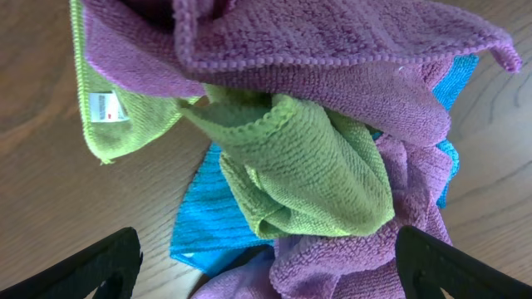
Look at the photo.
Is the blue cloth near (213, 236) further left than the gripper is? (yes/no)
Yes.
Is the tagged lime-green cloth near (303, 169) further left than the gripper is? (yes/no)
No.
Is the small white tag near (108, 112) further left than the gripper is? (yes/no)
Yes.
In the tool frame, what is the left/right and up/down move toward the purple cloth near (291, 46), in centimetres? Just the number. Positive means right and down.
[0.9, -6.5]
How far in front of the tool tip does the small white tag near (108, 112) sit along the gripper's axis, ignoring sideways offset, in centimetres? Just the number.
11.3
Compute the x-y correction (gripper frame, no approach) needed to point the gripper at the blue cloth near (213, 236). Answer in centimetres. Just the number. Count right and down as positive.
[-3.8, 7.3]
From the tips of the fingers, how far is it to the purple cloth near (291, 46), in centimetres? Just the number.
6.9
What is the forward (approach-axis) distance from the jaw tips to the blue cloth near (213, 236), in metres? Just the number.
0.085
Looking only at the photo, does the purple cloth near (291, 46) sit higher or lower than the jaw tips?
Higher.
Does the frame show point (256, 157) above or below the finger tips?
Above.
